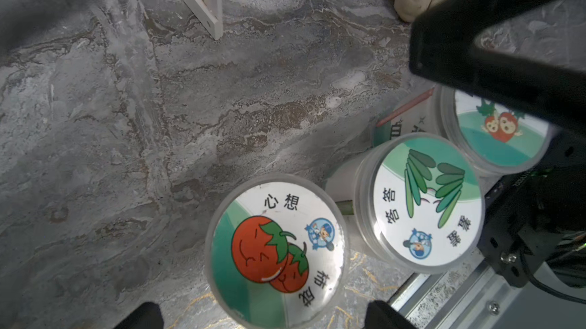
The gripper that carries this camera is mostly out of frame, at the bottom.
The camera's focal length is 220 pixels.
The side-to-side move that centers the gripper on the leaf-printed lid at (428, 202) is 10.2 cm to the right.
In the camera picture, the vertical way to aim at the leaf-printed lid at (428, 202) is up.
